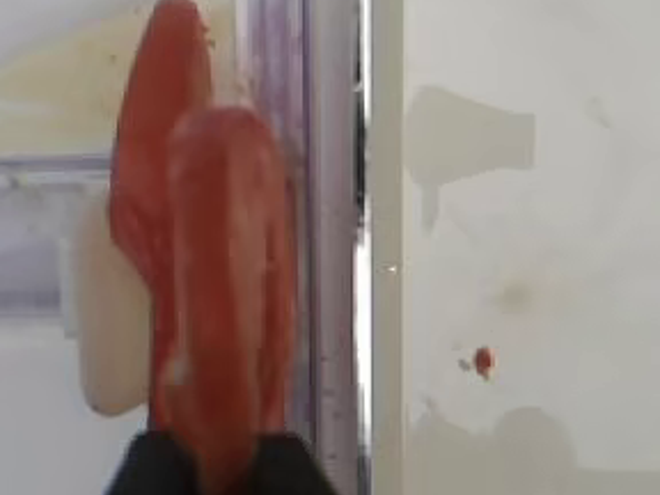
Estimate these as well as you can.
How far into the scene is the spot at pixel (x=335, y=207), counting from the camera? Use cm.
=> 23.4 cm
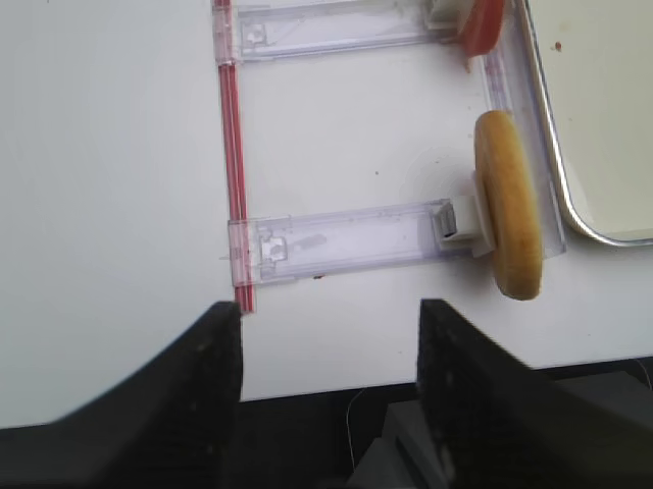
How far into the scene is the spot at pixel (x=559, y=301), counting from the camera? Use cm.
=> 28.9 cm
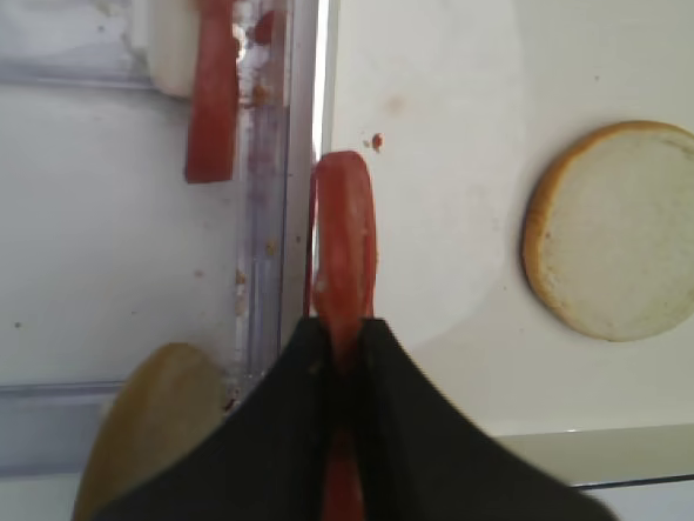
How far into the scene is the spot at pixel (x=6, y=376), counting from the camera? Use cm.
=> 20.7 cm
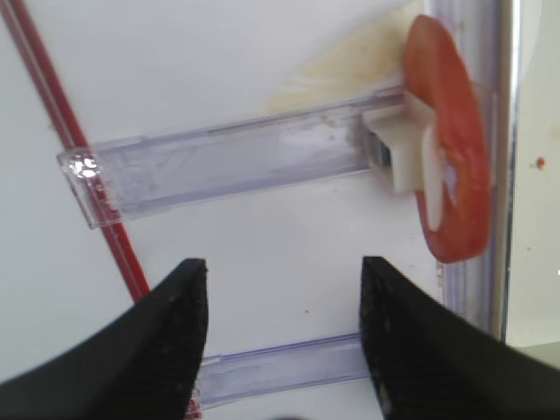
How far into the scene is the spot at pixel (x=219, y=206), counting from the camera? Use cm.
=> 21.3 cm
